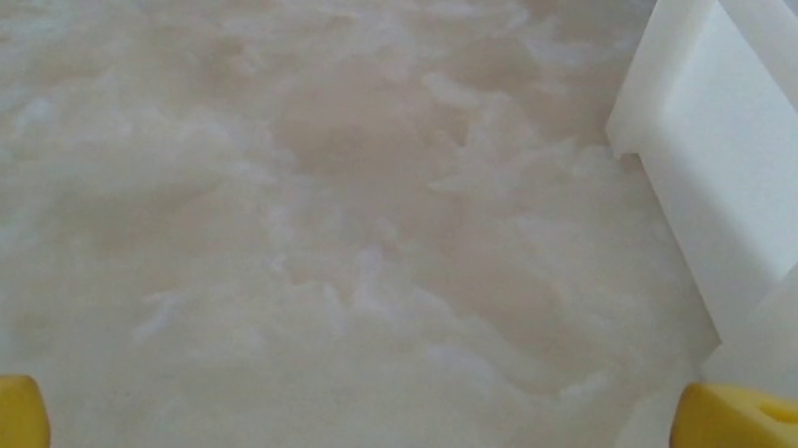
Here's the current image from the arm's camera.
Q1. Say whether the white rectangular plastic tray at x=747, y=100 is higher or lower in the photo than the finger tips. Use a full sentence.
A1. The white rectangular plastic tray at x=747, y=100 is higher in the photo.

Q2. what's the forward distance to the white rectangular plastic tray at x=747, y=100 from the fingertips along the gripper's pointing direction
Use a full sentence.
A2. The forward offset of the white rectangular plastic tray at x=747, y=100 from the gripper's fingertips along the gripper's pointing direction is 81 mm.

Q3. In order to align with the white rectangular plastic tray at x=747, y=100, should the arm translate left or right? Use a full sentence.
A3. Measured against the claw, the white rectangular plastic tray at x=747, y=100 lies right.

